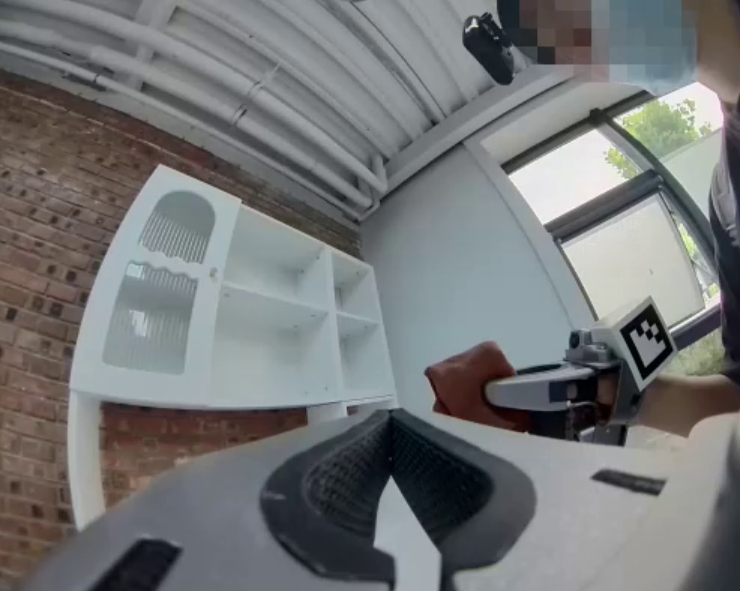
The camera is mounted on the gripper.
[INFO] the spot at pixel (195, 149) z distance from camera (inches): 39.7
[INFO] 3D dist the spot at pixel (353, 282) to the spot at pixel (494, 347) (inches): 42.7
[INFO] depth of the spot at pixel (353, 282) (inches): 49.9
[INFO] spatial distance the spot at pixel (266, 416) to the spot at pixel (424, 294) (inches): 41.0
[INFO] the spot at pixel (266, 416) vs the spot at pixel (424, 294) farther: spot at pixel (424, 294)
